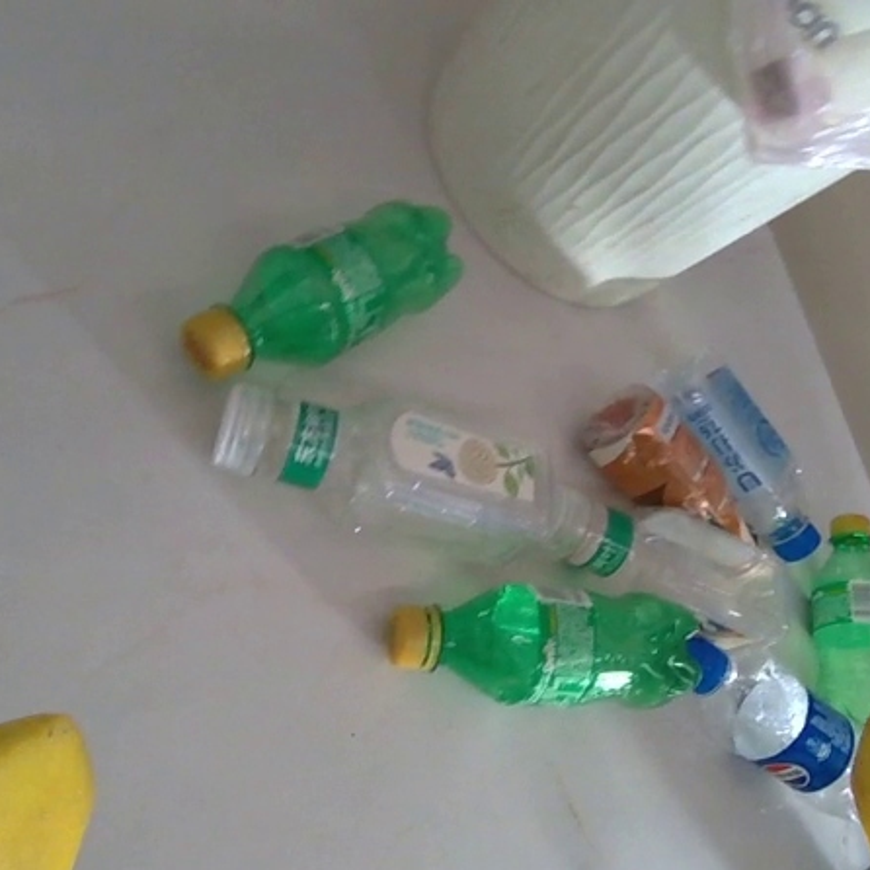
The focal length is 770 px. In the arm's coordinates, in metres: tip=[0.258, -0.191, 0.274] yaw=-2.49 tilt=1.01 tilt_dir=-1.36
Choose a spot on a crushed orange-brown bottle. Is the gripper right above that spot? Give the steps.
Crushed orange-brown bottle: pixel (652, 439)
Where the gripper would land: (94, 793)
Offset right in the image ≈ 0.261 m
Offset up in the image ≈ 0.190 m
Image right, in the arm's axes = (cos(yaw), sin(yaw)) = (cos(-2.49), sin(-2.49)) = (-0.795, -0.606)
Image up, in the arm's axes = (-sin(yaw), cos(yaw)) = (0.606, -0.795)
Move = offset right × image right + offset up × image up = 0.261 × (-0.795, -0.606) + 0.190 × (0.606, -0.795) = (-0.092, -0.309) m
Target = tip + move = (0.258, -0.191) + (-0.092, -0.309) = (0.166, -0.500) m
Distance to move = √((-0.092)² + (-0.309)²) = 0.322 m
Lined up (within 0.02 m)? 0.322 ≥ 0.02, so no
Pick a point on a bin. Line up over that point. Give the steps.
Bin: pixel (613, 155)
Where the gripper would land: (94, 793)
Offset right in the image ≈ 0.189 m
Offset up in the image ≈ 0.320 m
Image right, in the arm's axes = (cos(yaw), sin(yaw)) = (cos(-2.49), sin(-2.49)) = (-0.795, -0.606)
Image up, in the arm's axes = (-sin(yaw), cos(yaw)) = (0.606, -0.795)
Move = offset right × image right + offset up × image up = 0.189 × (-0.795, -0.606) + 0.320 × (0.606, -0.795) = (0.044, -0.369) m
Target = tip + move = (0.258, -0.191) + (0.044, -0.369) = (0.302, -0.560) m
Distance to move = √(0.044² + (-0.369)²) = 0.372 m
Lined up to begin with (within 0.02 m)? 0.372 ≥ 0.02, so no
